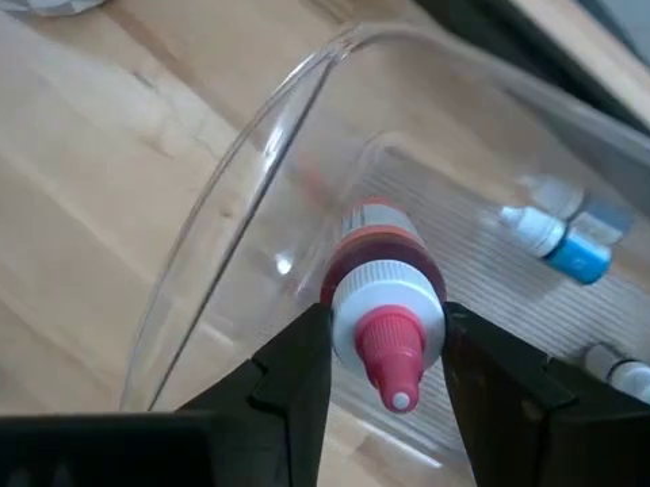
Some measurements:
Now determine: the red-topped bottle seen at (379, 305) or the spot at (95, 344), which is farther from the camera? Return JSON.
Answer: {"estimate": "spot at (95, 344)"}
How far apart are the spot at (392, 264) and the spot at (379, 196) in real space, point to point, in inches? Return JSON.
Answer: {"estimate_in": 4.2}
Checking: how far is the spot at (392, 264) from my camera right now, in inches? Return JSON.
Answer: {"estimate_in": 4.0}
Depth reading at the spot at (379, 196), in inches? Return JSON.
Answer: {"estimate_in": 8.0}
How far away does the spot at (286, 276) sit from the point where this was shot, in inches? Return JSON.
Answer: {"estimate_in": 8.5}
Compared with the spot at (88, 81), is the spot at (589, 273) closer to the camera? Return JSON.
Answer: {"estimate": true}
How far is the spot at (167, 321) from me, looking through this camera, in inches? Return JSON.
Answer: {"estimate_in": 8.9}
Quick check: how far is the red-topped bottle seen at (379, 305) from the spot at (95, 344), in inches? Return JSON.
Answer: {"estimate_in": 7.6}
